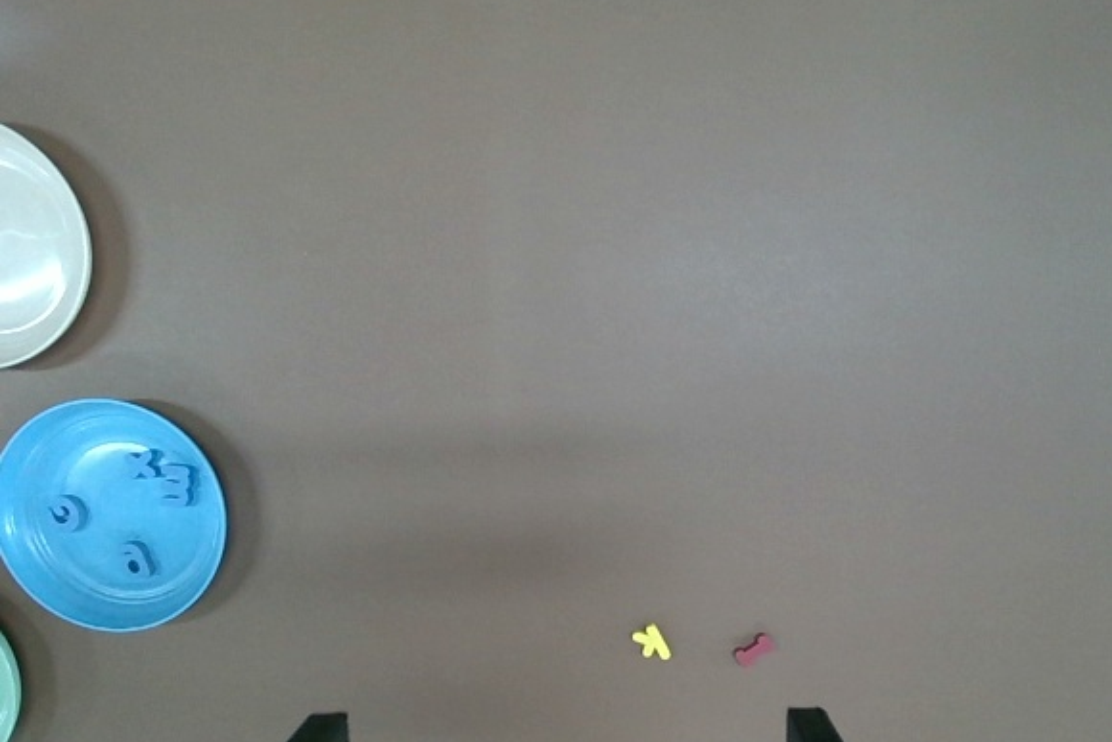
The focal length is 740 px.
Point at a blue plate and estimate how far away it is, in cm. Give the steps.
Location: (112, 507)
Edge pixels: (113, 401), (113, 629)
Size in the image = 629 − 401 = 228 px
True size ≈ 19.6 cm
Depth = focal length × true size / size in the image = 740 × 19.6 / 228 = 63.6 cm
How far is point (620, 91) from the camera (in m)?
0.580
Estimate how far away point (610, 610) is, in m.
0.639
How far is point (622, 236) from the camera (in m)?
0.595
